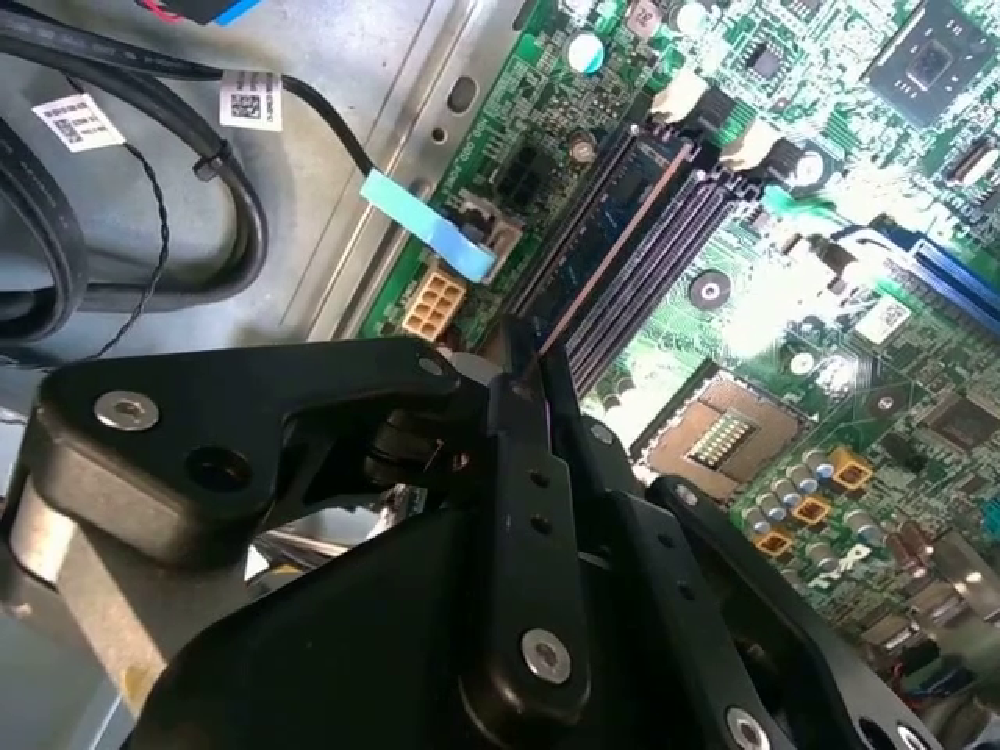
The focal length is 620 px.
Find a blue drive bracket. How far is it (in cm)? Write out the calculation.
Pixel: (471, 258)
Endpoints: (366, 183), (487, 271)
Span in the image = sqrt((487 - 366)**2 + (271 - 183)**2) = 150 px
Real span ~ 3.5 cm
Distance = focal length * real span / span in the image = 620 * 3.5 / 150 = 14.5 cm
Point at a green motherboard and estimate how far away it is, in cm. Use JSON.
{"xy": [783, 366], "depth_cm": 18.9}
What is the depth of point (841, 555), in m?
0.233
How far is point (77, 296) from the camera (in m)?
0.158
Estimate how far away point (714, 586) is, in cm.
10.1
